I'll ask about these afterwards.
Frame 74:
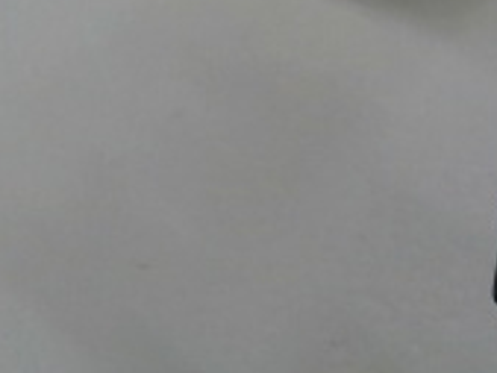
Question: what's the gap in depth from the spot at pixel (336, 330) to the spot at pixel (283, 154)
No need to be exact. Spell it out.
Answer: Thirty-one millimetres.

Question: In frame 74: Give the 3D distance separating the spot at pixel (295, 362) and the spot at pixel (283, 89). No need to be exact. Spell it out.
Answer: Ninety-eight millimetres.

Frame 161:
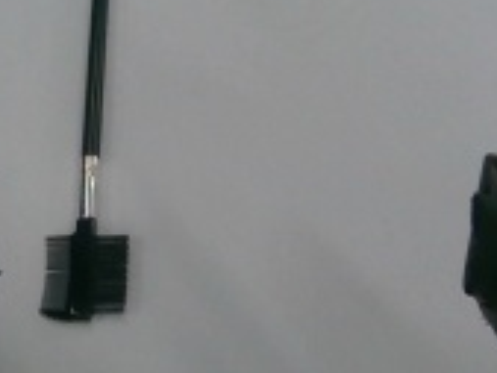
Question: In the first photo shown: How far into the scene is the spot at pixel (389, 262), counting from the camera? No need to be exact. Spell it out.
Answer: One hundred ninety-eight millimetres.

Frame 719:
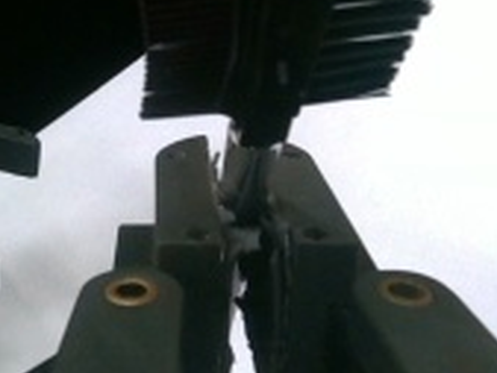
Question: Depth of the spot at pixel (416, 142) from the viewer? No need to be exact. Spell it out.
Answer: Three hundred twenty millimetres.

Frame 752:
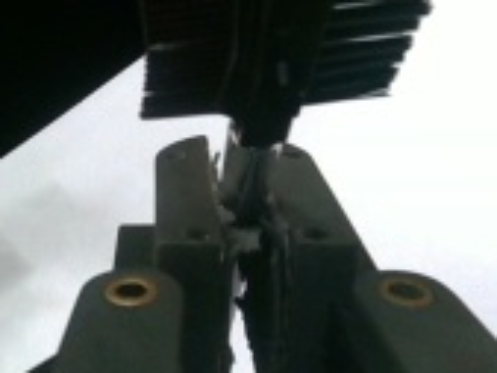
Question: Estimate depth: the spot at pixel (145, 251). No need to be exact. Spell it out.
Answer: Ninety millimetres.

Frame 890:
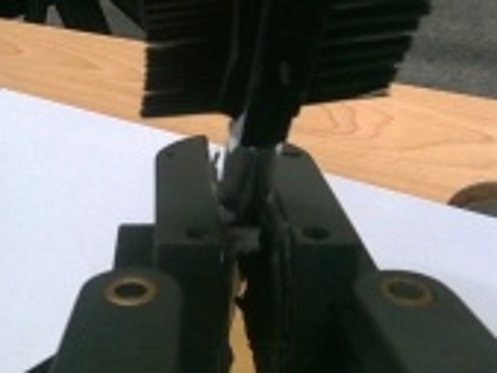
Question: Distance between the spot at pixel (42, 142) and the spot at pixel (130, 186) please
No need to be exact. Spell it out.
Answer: Eighty-five millimetres.

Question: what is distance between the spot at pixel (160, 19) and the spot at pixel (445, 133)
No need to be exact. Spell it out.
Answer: Three hundred nineteen millimetres.

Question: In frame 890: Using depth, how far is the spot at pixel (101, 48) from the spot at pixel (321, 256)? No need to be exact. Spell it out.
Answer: Four hundred sixty-one millimetres.

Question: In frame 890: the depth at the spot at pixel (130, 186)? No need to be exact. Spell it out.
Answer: Three hundred sixty-two millimetres.

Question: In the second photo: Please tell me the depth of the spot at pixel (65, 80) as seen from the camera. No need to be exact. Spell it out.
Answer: Two hundred seven millimetres.

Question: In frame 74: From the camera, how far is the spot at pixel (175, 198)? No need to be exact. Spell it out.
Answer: Two hundred seven millimetres.

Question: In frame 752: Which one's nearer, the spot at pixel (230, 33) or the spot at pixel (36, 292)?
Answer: The spot at pixel (230, 33).

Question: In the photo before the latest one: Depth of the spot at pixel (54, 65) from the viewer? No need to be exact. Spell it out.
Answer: One thousand one hundred fifty-eight millimetres.

